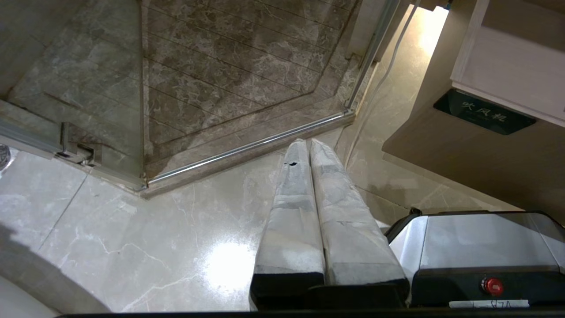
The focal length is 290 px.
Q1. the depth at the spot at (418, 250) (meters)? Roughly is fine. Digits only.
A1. 0.41

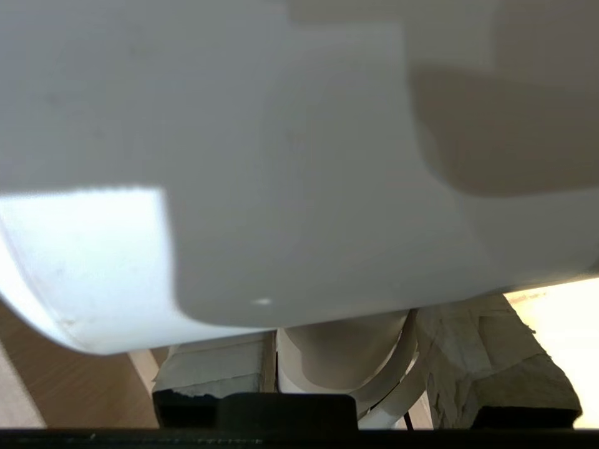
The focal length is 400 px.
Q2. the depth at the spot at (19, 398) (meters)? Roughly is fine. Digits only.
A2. 0.21

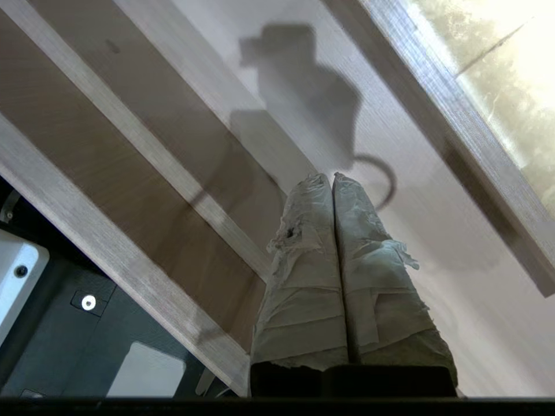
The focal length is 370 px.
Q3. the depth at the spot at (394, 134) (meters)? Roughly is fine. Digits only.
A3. 0.38

